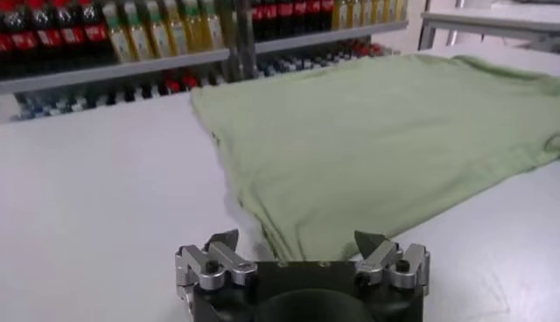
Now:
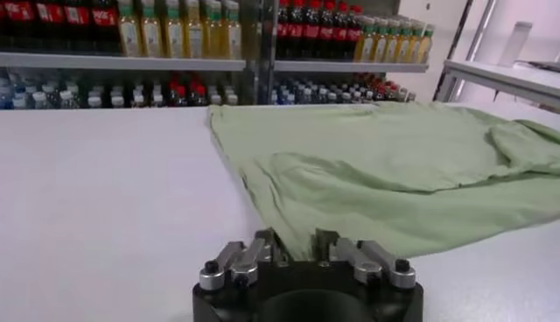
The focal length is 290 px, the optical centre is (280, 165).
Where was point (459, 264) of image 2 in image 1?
[362, 167]
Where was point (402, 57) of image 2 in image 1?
[379, 17]
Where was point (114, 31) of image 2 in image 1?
[107, 44]
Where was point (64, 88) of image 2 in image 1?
[74, 102]
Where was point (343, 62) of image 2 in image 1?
[322, 33]
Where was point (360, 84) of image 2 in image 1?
[345, 51]
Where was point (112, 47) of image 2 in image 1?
[108, 58]
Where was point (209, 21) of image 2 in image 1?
[189, 18]
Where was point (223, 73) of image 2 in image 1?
[212, 64]
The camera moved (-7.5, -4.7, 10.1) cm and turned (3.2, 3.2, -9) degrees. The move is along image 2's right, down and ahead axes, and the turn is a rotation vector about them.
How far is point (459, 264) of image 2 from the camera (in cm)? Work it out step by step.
Same point in image 1: (362, 167)
Lens distortion: small
Without the rotation = (362, 167) rotated by (-3.2, -3.2, 9) degrees = (342, 194)
Parallax in x = 342 - 459 = -117 px
Pixels from centre = 342 - 280 = 62 px
Depth = (focal length * move right - pixels from centre * move ahead) / parallax = (290 * (-7.5) - 62 * 10.1) / (-117) = (-2175 - 626.2) / (-117) = -2801.2 / (-117) = 23.9 cm
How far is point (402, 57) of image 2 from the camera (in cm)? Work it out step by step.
Same point in image 1: (379, 17)
Lens distortion: small
Without the rotation = (379, 17) rotated by (-3.2, -3.2, 9) degrees = (379, 54)
Parallax in x = 379 - 402 = -23 px
Pixels from centre = 379 - 280 = 99 px
Depth = (focal length * move right - pixels from centre * move ahead) / parallax = (290 * (-7.5) - 99 * 10.1) / (-23) = (-2175 - 999.9) / (-23) = -3174.9 / (-23) = 138.0 cm
